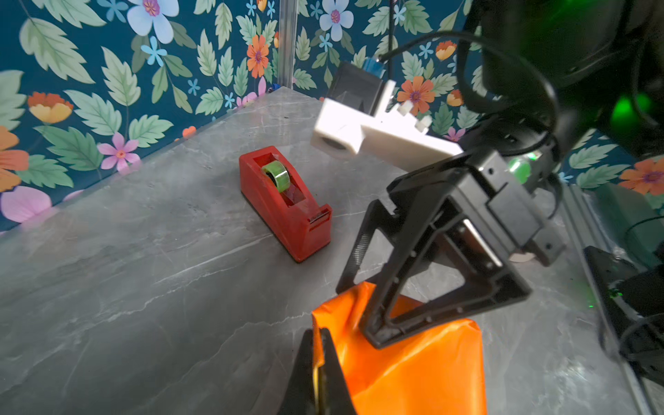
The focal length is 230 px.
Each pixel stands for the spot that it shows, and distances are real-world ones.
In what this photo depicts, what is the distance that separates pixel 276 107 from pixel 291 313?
0.468 m

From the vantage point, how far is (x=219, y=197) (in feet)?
1.178

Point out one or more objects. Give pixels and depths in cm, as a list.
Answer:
- paper (413, 367): 12.5 cm
- red tape dispenser (284, 201): 29.7 cm

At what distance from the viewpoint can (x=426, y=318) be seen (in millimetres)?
119

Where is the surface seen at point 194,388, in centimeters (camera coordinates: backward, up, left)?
(-21.0, -15.0, 11.2)

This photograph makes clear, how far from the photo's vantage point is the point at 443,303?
0.389 feet

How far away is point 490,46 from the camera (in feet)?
0.463

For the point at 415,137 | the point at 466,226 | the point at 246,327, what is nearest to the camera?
the point at 466,226

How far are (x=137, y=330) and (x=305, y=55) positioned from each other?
2.222 ft

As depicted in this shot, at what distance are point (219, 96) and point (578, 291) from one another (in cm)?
72.4

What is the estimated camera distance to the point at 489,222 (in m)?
0.109

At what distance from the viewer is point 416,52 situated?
0.539 meters

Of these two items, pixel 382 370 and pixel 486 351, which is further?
pixel 486 351

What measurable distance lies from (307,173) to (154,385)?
0.329m

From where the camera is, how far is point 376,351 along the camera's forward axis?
125 mm

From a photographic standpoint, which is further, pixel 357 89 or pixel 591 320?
pixel 591 320

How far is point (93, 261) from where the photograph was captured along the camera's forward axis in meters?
0.267

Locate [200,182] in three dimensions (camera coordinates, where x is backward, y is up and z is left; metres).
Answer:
(-0.373, 0.041, 0.190)
